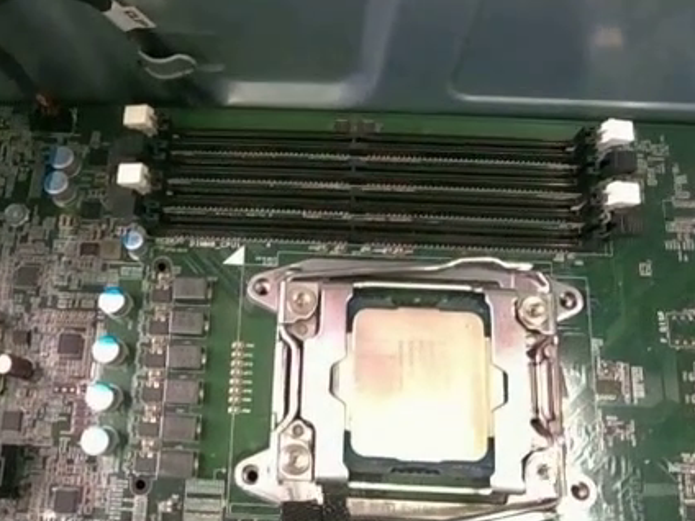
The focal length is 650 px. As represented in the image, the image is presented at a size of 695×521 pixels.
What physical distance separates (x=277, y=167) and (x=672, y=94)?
0.127 meters

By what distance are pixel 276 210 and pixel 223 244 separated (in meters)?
0.020

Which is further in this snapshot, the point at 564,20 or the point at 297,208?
the point at 297,208

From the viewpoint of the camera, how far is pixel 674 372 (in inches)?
8.03

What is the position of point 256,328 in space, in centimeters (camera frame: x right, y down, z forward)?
(-2.8, 2.1, 19.7)

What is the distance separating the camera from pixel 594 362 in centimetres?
20.3

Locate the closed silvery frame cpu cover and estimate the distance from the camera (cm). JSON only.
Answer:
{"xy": [304, 385], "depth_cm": 18.8}

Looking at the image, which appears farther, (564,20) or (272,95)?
(272,95)

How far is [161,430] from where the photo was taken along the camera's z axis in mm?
181

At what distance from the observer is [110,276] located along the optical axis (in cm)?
19.8

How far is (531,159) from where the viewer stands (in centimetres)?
21.8

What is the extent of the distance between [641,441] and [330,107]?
14.1 centimetres

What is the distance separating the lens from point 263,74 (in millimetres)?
208

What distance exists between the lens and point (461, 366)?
191 millimetres

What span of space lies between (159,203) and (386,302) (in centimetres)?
7.5

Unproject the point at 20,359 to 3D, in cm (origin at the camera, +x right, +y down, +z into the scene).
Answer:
(-9.7, 2.9, 18.3)

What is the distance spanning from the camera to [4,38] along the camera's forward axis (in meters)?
0.176

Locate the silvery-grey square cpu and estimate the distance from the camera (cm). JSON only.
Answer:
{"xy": [418, 376], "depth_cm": 18.9}

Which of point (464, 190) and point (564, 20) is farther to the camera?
point (464, 190)
